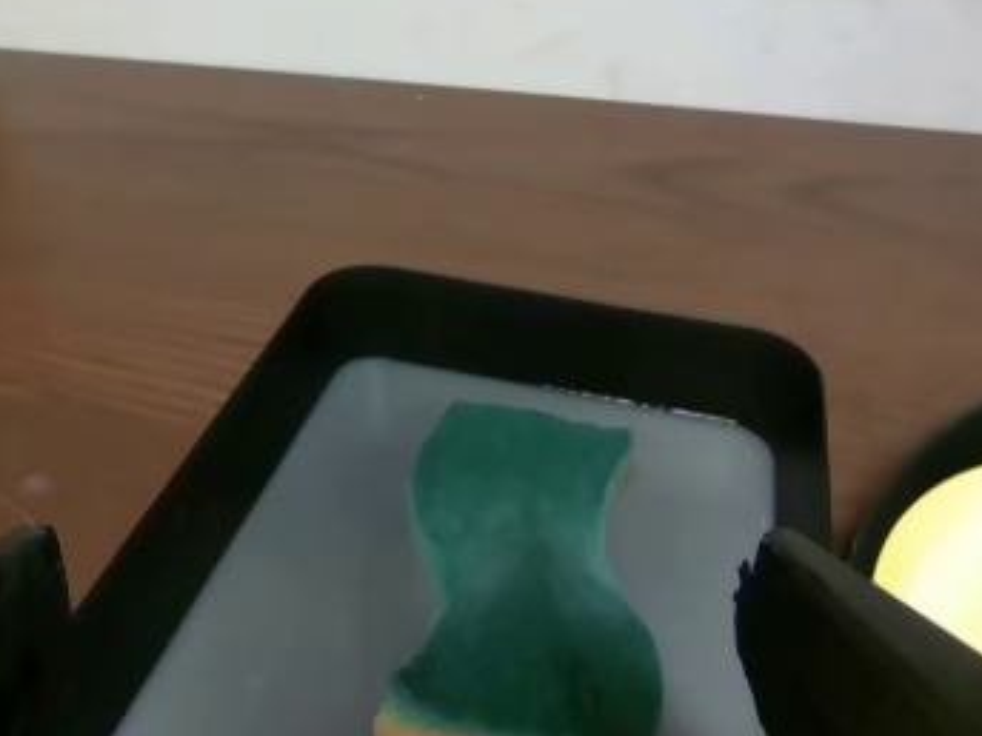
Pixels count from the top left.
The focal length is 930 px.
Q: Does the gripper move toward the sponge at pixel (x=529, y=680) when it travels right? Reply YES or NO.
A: YES
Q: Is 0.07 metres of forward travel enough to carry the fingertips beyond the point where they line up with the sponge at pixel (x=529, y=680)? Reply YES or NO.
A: NO
